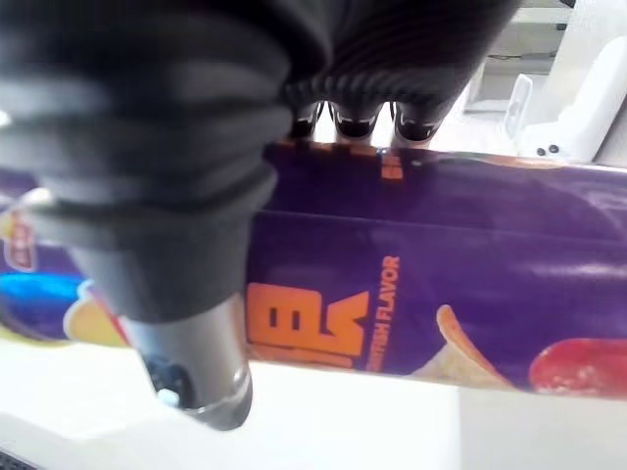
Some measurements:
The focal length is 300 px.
[request] Work out how far the purple can at (470, 294) is from the camera's viewpoint. Use meters.
[reply] 0.074 m.
[request] How far back from the lens is the point at (50, 261) in meters?
[reply] 0.080 m.
[request] From the camera's point of view, which is nearer: the point at (567, 180) or the point at (597, 46)?
[reply] The point at (567, 180).
[request] Estimate how far from the lens the point at (432, 284) is. Use meters.
[reply] 0.075 m.
[request] How far back from the lens is the point at (533, 181) in meters?
[reply] 0.081 m.
[request] Could you estimate how far the point at (306, 324) is from the camera in meters?
[reply] 0.082 m.
[request] What's the depth of the point at (87, 284) in this frame in meters?
[reply] 0.083 m.
